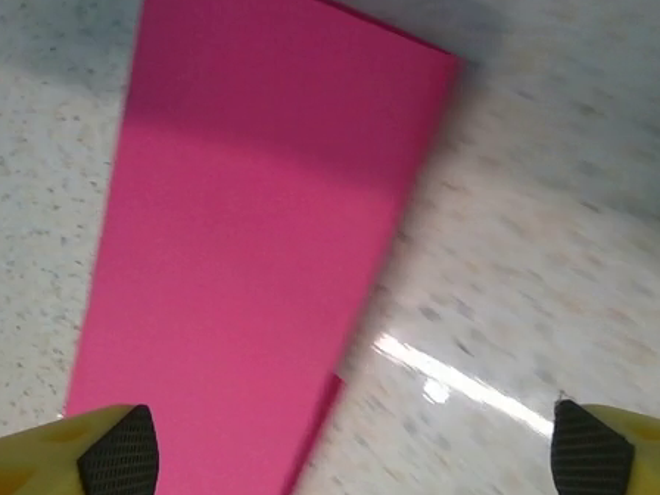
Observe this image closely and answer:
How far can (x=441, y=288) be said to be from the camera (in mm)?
150

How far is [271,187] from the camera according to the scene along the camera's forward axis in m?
0.156

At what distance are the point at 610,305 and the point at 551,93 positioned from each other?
49 millimetres

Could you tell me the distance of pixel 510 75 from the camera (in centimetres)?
12.9

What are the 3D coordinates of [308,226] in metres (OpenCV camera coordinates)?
(-0.006, -0.006, 0.153)

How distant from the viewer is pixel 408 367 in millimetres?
160

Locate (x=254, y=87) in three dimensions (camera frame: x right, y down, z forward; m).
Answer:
(-0.020, -0.042, 0.151)

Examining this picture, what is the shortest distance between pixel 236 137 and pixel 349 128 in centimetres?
3.5

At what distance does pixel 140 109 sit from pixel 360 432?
117 millimetres

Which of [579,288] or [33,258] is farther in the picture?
[33,258]

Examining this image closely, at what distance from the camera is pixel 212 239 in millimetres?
171

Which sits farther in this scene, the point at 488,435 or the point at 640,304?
the point at 488,435

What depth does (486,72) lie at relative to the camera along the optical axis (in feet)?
0.433

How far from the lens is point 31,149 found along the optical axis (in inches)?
9.75

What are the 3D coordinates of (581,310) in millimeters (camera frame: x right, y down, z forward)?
(57, 14, 131)

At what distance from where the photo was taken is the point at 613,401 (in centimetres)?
13.0

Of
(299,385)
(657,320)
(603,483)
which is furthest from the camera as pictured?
(299,385)

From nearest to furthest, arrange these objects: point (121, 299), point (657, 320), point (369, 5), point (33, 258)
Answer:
point (657, 320) < point (369, 5) < point (121, 299) < point (33, 258)

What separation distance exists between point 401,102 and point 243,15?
0.049 m

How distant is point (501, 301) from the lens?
141 millimetres

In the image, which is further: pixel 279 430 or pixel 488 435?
pixel 279 430

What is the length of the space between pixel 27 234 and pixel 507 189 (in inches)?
8.64

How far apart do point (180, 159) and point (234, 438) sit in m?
0.089
